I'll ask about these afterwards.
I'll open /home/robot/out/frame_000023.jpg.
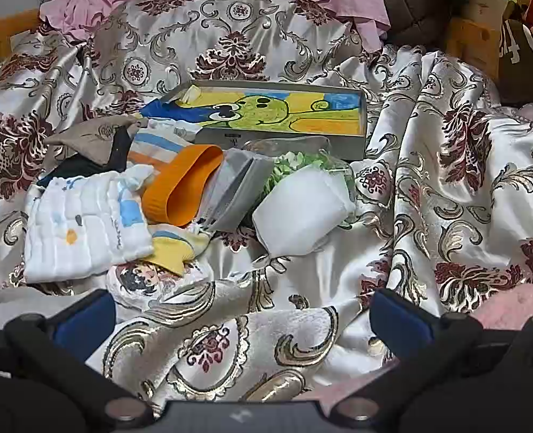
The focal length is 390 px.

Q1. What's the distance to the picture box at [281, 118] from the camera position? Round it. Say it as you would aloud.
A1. Sixty-nine centimetres

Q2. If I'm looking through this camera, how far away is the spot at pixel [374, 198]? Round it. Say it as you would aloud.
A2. Forty-six centimetres

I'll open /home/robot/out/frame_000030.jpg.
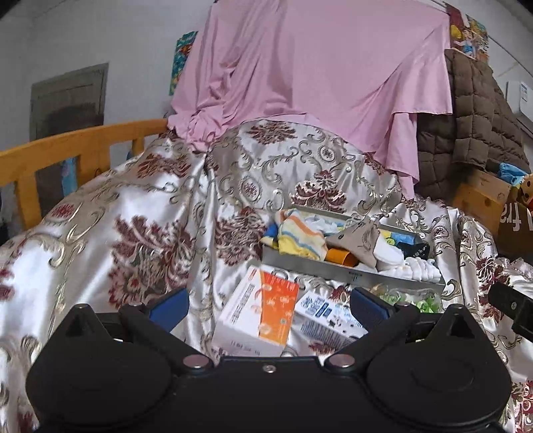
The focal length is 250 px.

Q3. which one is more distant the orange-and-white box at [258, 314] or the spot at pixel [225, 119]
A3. The spot at pixel [225, 119]

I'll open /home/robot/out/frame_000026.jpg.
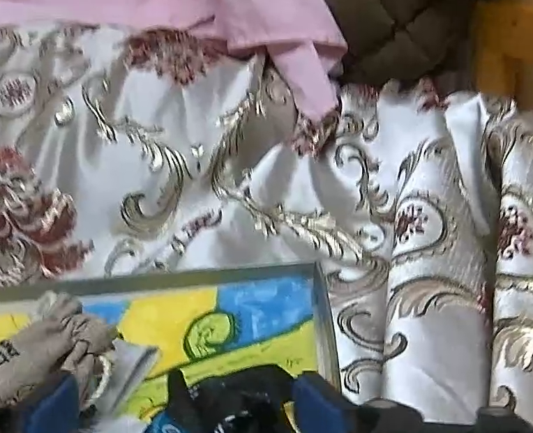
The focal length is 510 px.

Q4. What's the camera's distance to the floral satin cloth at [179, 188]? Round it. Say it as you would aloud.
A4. Forty-eight centimetres

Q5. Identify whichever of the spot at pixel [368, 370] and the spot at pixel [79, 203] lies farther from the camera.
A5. The spot at pixel [79, 203]

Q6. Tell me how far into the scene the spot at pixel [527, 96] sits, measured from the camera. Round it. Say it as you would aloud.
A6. Forty-eight centimetres

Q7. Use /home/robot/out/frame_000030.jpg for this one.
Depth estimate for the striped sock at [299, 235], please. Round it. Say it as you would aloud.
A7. Forty-six centimetres

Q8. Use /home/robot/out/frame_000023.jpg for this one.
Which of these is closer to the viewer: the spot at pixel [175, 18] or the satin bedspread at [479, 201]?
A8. The satin bedspread at [479, 201]

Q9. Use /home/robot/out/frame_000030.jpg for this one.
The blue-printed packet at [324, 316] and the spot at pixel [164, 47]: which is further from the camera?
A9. The spot at pixel [164, 47]

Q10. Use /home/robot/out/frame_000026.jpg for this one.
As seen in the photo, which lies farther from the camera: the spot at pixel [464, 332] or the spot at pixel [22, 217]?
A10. The spot at pixel [22, 217]

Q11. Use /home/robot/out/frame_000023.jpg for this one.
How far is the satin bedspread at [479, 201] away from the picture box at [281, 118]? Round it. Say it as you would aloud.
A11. Thirty-seven centimetres

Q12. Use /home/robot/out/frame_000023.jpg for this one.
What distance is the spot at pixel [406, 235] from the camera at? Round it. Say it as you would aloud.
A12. Thirty-five centimetres

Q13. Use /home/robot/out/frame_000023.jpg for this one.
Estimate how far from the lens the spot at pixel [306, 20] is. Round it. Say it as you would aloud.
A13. Eighty-six centimetres

